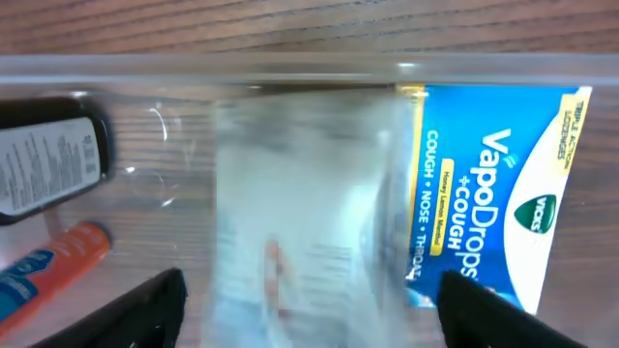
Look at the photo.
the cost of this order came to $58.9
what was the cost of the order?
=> $58.9
Where's the point at <48, 154> relative to the claw, left or right? Use a full sentence.
=> Relative to the gripper, the point at <48, 154> is on the left.
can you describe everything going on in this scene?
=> a see-through bin sits on a wood-grain surface with a few items inside. there's a blue vicks vapodrops packet on the right, a blurry pale packet in the middle, and a dark item with a white label plus an orange and blue tube on the left. two dark gripper tips poke in from the bottom.
In order to align with the orange tube at <53, 261>, should the arm translate left or right? Use a full sentence.
=> The lateral correction needed for the orange tube at <53, 261> is to the left.
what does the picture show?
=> it's a close view down into a clear bin holding a vicks vapodrops packet and a few other items, with a gripper at the bottom edge.
Still short of the orange tube at <53, 261> after the jaws advance 9 cm straight ahead? Yes or no?
=> No.
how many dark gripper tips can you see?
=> two
How much must you move, and which ways, to put your fingers on the blurred pale packet at <301, 193> in cm? Use a full sentence.
=> Your fingertips get to the blurred pale packet at <301, 193> if you move the hand 0.3 cm left, 0.5 cm up and 5.1 cm forward.
